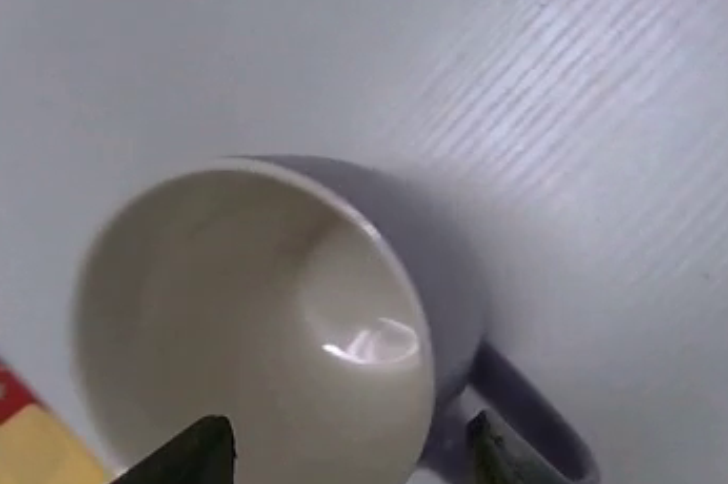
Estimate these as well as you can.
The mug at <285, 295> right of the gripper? No
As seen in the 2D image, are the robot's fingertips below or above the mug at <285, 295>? Below
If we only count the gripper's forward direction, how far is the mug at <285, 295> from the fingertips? ~0.081 m
